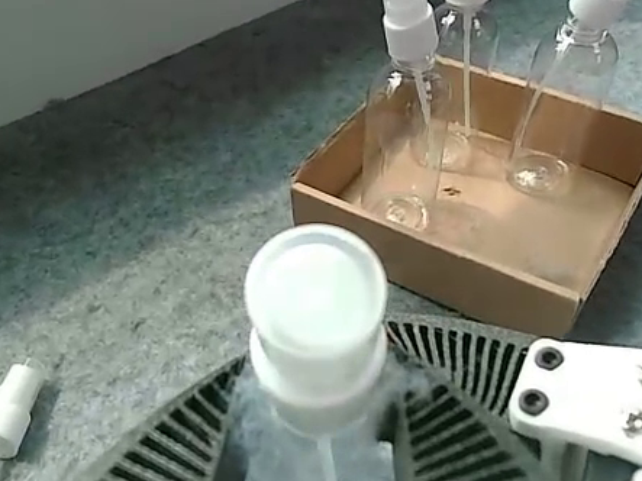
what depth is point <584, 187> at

Approx. 400 millimeters

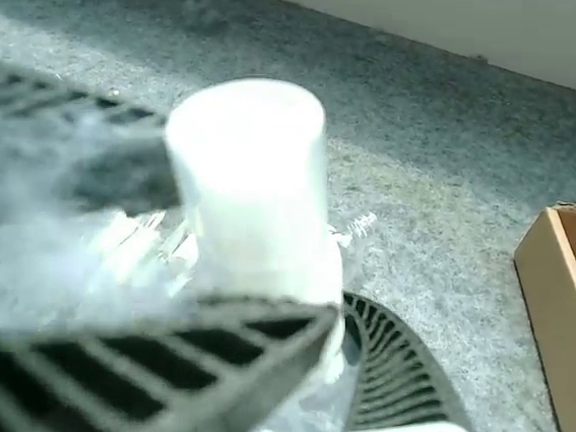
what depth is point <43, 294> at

Approx. 219 millimeters

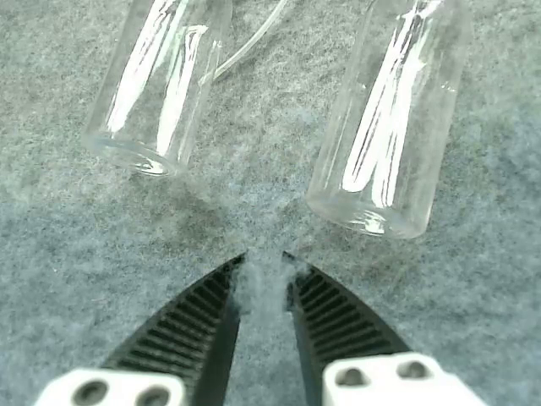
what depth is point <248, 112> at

Approx. 177 millimeters

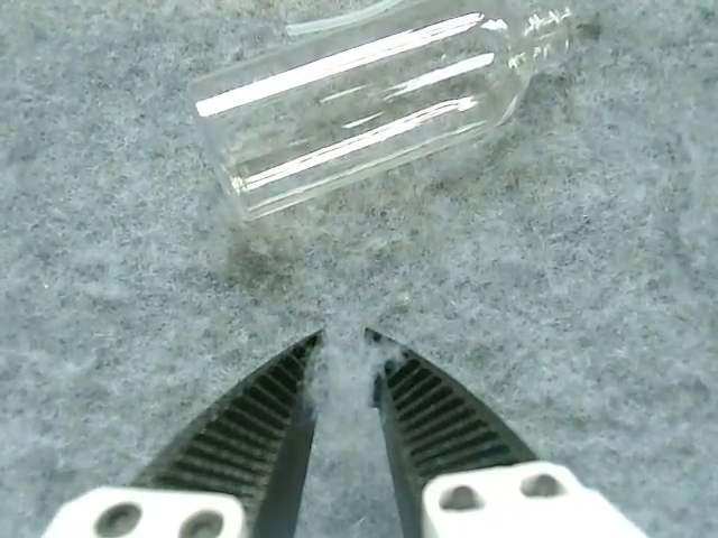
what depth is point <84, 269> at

Approx. 162 millimeters

